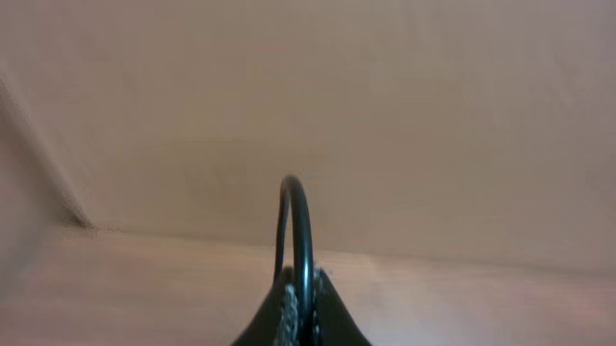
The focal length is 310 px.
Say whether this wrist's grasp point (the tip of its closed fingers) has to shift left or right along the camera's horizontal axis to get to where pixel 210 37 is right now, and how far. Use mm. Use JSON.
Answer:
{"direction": "left", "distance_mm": 87}

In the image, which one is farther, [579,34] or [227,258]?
[227,258]

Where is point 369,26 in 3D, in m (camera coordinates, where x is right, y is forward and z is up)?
(0.050, 0.261, 0.123)

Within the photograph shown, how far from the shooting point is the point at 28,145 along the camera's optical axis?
0.391m

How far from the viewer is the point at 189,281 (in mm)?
454

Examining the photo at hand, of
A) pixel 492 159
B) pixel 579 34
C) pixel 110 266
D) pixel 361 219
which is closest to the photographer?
pixel 579 34

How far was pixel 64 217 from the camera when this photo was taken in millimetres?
495

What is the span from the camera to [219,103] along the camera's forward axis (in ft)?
1.058

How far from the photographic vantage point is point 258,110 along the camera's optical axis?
325mm

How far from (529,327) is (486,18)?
16.52 inches

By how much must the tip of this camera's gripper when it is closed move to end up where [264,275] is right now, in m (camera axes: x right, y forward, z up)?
(-0.066, 0.372, -0.119)

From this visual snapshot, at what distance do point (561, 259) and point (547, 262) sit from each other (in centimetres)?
1.9

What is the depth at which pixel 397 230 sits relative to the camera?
441mm

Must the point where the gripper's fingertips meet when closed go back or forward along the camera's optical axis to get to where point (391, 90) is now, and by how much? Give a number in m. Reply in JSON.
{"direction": "forward", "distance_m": 0.204}

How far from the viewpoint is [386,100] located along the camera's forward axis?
0.307 m

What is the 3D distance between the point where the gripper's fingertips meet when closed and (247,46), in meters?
0.243

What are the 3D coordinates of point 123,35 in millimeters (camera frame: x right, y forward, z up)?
(-168, 281, 126)

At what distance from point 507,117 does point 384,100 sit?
126 millimetres

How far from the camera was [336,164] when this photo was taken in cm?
36.9

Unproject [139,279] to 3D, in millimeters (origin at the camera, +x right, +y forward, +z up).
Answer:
(-247, 450, -153)

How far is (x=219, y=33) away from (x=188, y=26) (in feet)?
0.092

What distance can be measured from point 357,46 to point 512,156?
21.6cm

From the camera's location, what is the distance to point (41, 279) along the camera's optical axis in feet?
1.448

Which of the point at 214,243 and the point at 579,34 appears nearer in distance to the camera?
the point at 579,34

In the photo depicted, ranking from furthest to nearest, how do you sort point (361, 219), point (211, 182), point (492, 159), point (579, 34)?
point (361, 219) > point (211, 182) > point (492, 159) > point (579, 34)

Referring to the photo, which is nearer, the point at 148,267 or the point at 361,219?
the point at 361,219

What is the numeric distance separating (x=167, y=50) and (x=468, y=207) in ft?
1.272
